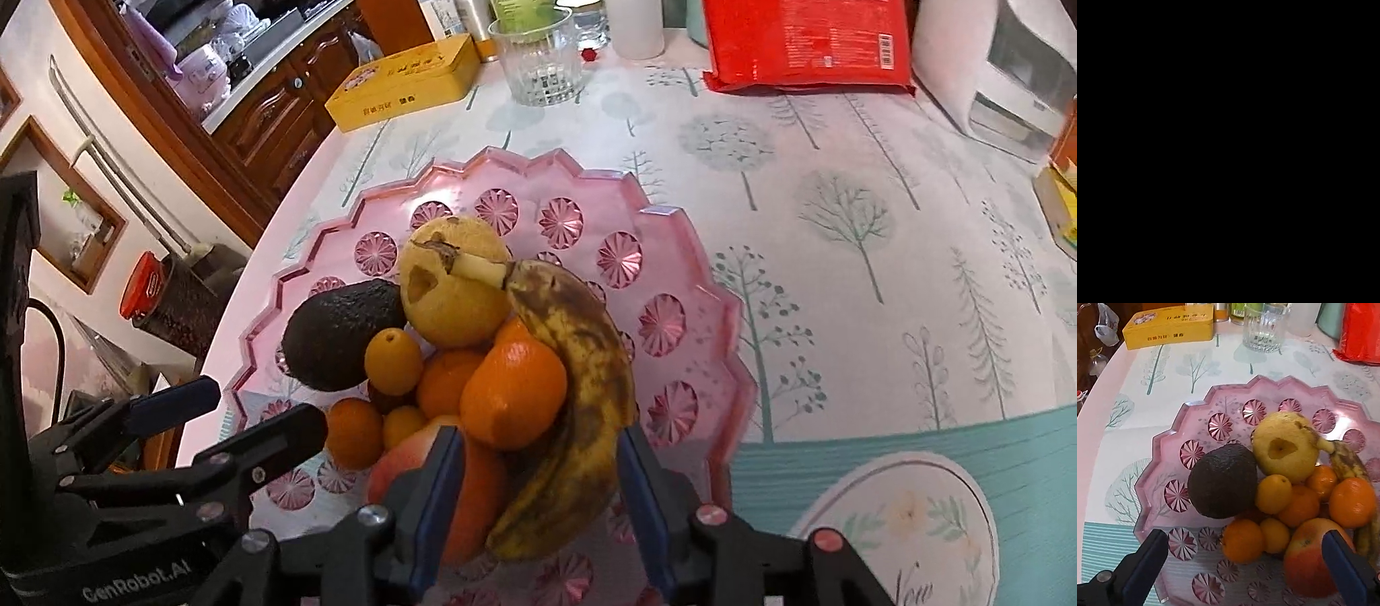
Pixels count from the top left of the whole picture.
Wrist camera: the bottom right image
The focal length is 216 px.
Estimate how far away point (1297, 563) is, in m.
0.153
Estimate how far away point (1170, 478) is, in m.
0.184
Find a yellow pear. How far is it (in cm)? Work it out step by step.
Position in the image: (1285, 451)
Edge pixels: (1253, 434), (1318, 455)
Apparent size = sqrt((1318 - 1253)^2 + (455 - 434)^2) = 68 px
True size ≈ 6.6 cm
Distance = focal length * true size / apparent size = 216 * 6.6 / 68 = 21.0 cm
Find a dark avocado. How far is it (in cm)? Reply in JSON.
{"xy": [1222, 481], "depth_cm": 16.2}
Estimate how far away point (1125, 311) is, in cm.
123.4
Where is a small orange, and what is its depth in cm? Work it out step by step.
Position in the image: (1273, 493)
Edge pixels: (1270, 515), (1278, 474)
Apparent size = sqrt((1278 - 1270)^2 + (515 - 474)^2) = 42 px
True size ≈ 3.7 cm
Distance = focal length * true size / apparent size = 216 * 3.7 / 42 = 19.0 cm
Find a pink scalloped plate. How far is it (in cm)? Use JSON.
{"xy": [1170, 437], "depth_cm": 18.8}
